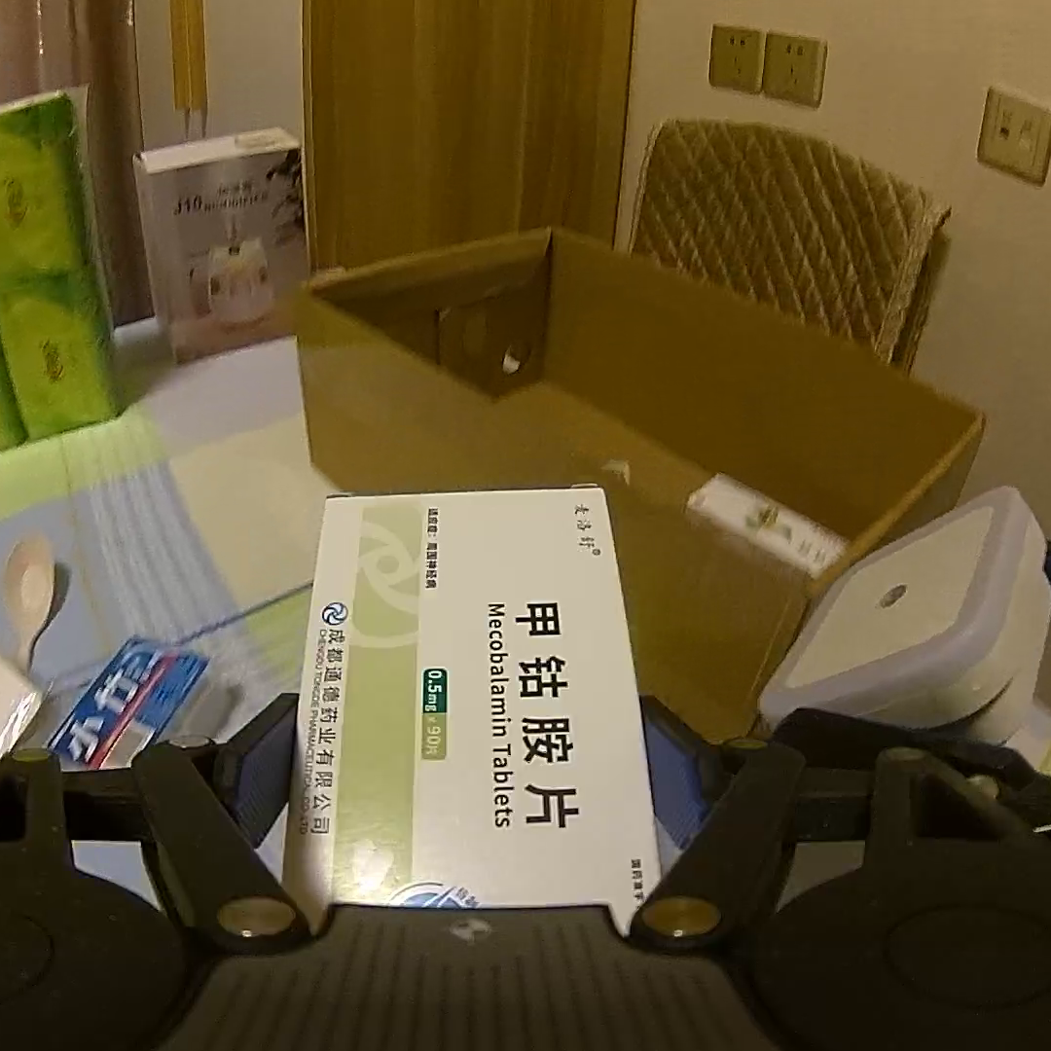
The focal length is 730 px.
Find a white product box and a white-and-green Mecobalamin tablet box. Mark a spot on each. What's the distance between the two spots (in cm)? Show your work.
White product box: pixel (220, 235), depth ~ 54.9 cm
White-and-green Mecobalamin tablet box: pixel (473, 681), depth ~ 14.3 cm
Gap across the image ~ 35.2 cm
Depth gap = 54.9 - 14.3 = 40.6 cm
Straight-line distance = sqrt(gap across the image**2 + depth gap**2) = sqrt(35.2**2 + 40.6**2) = 53.7 cm
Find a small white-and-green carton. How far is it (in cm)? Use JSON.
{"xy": [765, 521], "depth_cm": 39.9}
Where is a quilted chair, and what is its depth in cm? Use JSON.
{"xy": [786, 225], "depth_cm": 75.2}
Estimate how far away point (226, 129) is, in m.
0.85
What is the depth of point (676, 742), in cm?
12.2
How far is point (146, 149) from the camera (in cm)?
117.5
